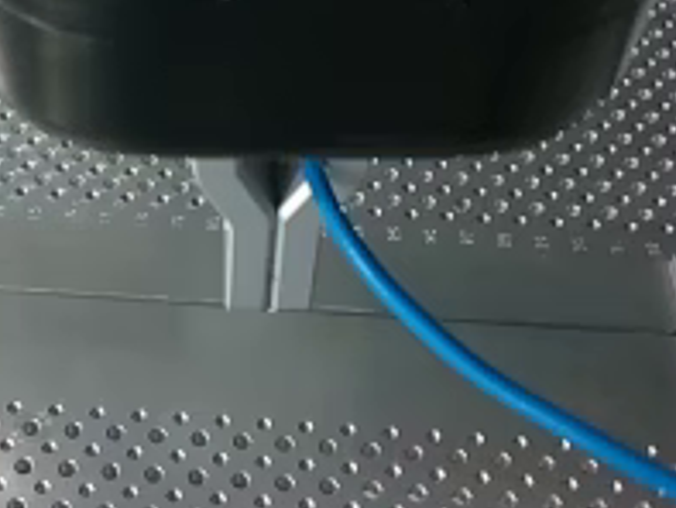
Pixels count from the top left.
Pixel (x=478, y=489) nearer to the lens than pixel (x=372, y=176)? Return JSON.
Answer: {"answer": true}
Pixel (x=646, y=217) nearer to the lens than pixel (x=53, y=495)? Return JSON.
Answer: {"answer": false}
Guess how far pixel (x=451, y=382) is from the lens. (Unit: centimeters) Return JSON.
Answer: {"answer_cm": 52.6}
